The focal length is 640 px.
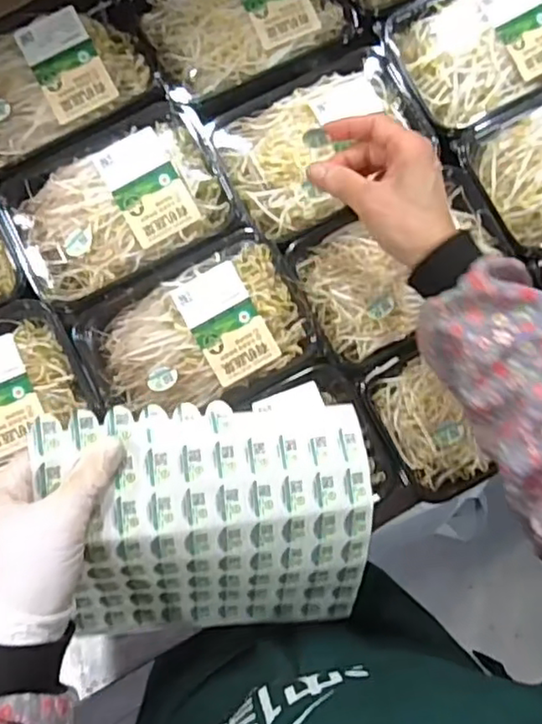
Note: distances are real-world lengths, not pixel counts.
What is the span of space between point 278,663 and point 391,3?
0.563 metres

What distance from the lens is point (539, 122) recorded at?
0.552m

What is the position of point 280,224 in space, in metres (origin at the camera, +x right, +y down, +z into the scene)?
(0.008, -0.116, 0.539)

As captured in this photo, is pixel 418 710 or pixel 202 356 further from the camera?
pixel 202 356

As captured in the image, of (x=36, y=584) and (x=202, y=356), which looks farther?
(x=202, y=356)

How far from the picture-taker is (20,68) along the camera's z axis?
537mm

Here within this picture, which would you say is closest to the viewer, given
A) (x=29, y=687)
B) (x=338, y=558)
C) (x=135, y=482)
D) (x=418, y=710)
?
(x=418, y=710)

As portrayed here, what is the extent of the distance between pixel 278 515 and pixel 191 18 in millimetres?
426

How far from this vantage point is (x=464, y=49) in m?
0.552

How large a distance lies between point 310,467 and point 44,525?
0.534ft

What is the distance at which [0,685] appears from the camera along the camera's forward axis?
329mm

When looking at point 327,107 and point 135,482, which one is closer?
point 135,482

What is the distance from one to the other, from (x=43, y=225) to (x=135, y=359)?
0.136 m

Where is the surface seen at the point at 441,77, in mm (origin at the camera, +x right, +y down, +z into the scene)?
(150, -249, 554)

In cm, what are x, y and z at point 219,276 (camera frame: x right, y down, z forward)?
(-4.2, -7.0, 52.2)

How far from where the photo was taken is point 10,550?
0.353 meters

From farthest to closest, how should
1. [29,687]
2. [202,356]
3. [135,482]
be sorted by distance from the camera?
[202,356]
[135,482]
[29,687]

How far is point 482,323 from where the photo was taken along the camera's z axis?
1.339 ft

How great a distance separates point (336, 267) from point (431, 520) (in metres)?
0.925

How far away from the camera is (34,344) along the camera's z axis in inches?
20.83

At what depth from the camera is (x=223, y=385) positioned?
0.519 m

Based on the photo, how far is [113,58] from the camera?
540 mm

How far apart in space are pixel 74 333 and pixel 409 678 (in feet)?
1.164
